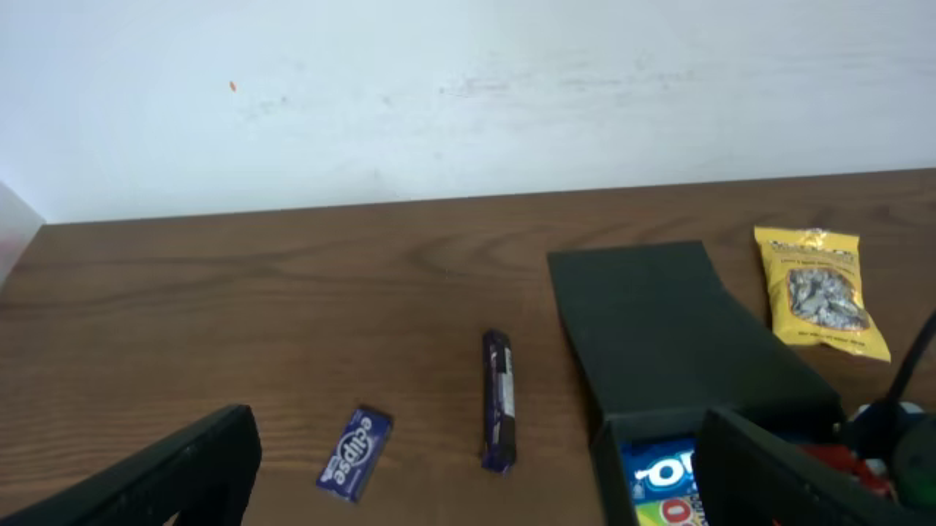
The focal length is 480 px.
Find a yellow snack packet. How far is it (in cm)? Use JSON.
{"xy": [810, 256], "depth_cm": 54.8}
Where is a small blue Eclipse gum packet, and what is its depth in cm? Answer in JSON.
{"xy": [345, 474], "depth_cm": 42.2}
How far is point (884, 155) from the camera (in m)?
0.692
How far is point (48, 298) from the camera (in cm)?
57.8
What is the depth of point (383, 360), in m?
0.516
